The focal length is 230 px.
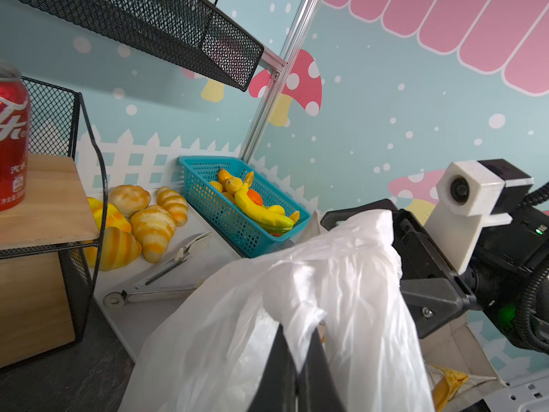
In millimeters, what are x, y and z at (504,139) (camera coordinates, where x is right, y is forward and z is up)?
(537, 482, 144)

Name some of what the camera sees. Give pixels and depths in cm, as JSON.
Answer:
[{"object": "crinkly yellow-orange snack packet", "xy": [448, 385], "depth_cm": 26.6}]

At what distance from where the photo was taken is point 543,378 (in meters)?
0.301

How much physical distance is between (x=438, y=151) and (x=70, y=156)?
28.90 inches

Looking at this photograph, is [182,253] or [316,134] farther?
[316,134]

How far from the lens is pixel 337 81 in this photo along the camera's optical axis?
659 mm

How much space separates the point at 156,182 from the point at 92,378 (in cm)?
43.0

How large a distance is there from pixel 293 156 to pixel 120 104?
470 mm

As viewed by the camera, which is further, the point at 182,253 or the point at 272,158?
the point at 272,158

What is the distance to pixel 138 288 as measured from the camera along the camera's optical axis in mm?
372

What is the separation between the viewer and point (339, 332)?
0.077m

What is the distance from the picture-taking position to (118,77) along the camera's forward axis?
44.4 centimetres

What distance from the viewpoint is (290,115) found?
29.59 inches

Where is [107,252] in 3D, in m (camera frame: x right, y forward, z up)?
(-0.266, 0.401, -0.070)

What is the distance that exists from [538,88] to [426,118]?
21.6 cm

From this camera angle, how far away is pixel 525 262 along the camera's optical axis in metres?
0.189

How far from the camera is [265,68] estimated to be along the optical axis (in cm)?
69.5

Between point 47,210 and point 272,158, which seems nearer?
point 47,210
